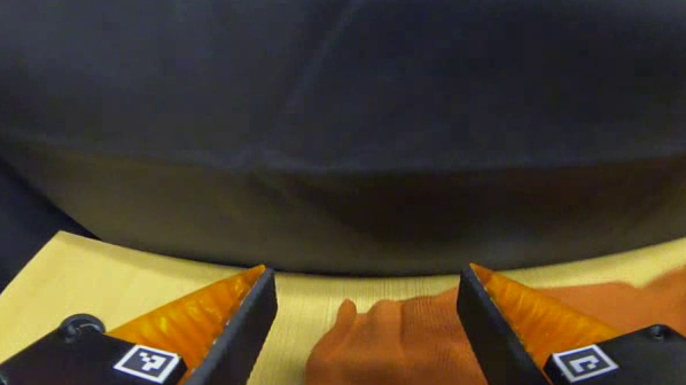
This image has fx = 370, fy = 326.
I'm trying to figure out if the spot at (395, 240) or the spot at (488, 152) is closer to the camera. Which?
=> spot at (488, 152)
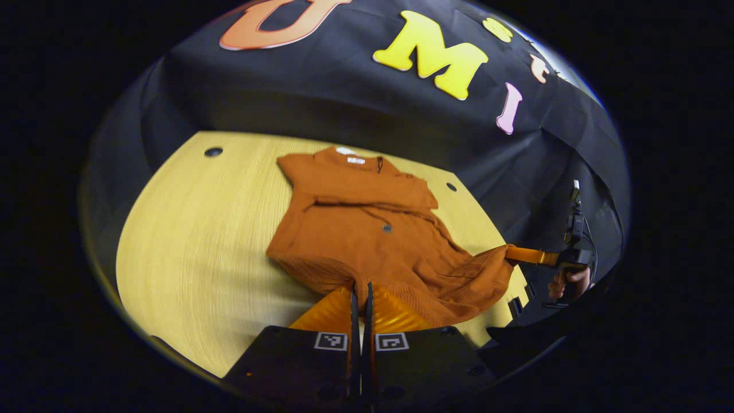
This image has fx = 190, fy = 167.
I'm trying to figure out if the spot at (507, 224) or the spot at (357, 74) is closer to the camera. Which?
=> spot at (357, 74)
